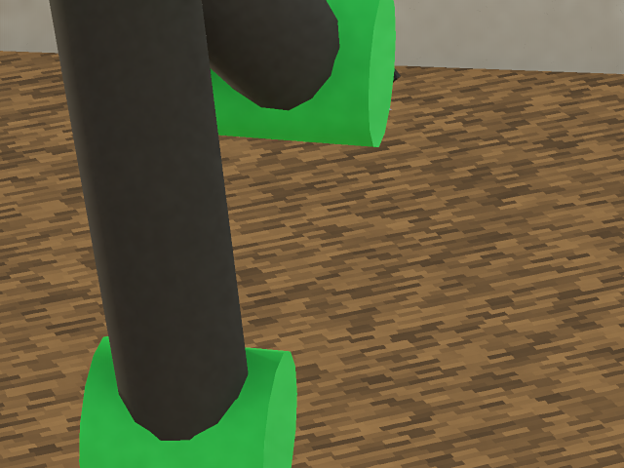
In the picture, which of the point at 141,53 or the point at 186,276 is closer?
the point at 141,53

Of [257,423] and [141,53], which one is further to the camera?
[257,423]

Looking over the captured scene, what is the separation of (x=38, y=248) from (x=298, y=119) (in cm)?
257.6

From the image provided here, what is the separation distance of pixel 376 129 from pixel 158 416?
0.654 feet

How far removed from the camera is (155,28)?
43.52 inches

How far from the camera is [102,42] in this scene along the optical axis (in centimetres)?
110.8

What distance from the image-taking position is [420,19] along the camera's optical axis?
446.5 cm

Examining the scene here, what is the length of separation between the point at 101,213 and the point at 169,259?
36 millimetres

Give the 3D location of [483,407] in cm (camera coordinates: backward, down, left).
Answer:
(-349.0, 21.8, -21.6)

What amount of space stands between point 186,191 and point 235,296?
9.0 cm

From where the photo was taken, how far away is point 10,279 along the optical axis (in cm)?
381.4

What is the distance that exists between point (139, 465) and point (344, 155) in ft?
9.542

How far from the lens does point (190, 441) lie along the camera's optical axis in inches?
50.42

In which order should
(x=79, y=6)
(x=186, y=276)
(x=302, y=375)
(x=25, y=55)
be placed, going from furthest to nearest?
1. (x=25, y=55)
2. (x=302, y=375)
3. (x=186, y=276)
4. (x=79, y=6)

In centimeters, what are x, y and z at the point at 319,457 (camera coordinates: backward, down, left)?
(-337.8, 27.3, -0.9)

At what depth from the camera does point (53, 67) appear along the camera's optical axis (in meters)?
4.500

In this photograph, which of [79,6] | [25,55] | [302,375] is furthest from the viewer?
[25,55]

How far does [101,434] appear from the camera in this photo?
1288 millimetres

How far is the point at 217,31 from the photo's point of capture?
3.974 feet

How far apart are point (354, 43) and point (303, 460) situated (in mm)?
2066

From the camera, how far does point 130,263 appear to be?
120.0 centimetres

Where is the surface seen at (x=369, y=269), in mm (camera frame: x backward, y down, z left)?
(-3839, 49, -79)
